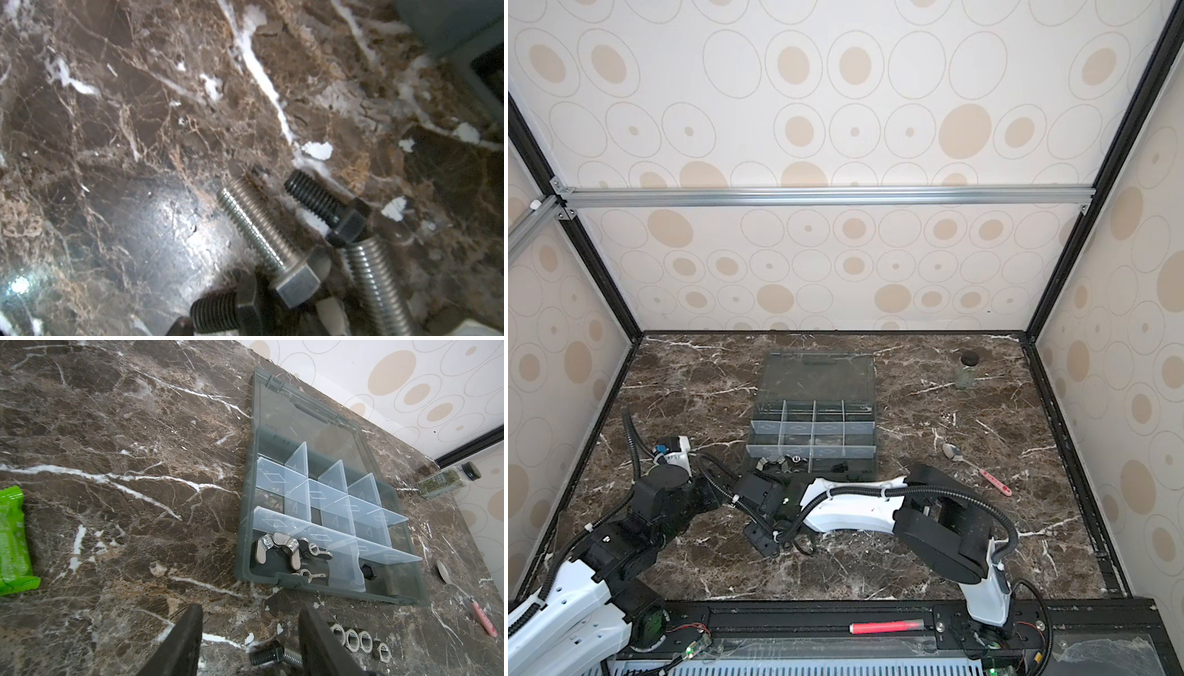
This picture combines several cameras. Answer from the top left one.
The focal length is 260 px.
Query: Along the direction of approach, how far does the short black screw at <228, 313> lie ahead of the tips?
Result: 0.010 m
